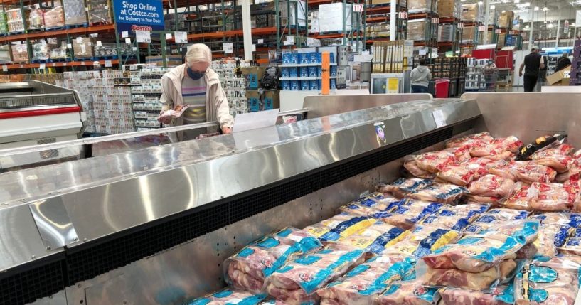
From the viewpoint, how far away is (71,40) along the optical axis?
1104 centimetres

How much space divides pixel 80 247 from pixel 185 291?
444mm

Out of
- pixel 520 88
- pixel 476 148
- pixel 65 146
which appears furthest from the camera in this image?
pixel 520 88

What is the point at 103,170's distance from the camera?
1.31 m

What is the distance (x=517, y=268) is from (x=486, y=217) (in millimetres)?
620

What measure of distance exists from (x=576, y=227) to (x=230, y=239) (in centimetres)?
149

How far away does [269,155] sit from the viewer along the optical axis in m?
1.64

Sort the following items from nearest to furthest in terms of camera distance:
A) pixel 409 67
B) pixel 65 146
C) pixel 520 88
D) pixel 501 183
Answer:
1. pixel 65 146
2. pixel 501 183
3. pixel 409 67
4. pixel 520 88

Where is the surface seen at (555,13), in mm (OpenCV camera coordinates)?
(22815, -11960, 36062)

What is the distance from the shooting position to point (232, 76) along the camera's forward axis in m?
8.78

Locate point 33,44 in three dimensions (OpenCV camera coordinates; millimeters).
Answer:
(-7215, -3029, 11719)

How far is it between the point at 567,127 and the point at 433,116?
4.03 ft

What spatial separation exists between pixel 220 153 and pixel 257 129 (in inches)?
26.3

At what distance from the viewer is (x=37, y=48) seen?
449 inches

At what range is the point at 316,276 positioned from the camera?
1381 mm

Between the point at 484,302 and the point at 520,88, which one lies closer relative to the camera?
the point at 484,302

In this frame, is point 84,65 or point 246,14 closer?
point 246,14

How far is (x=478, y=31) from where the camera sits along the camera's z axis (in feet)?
62.2

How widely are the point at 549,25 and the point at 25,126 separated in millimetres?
40690

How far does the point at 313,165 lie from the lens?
1.82 m

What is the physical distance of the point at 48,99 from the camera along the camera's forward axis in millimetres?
4992

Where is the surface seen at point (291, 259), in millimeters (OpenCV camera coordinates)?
(5, 389, 1526)

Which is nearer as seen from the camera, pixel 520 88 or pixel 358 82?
pixel 358 82
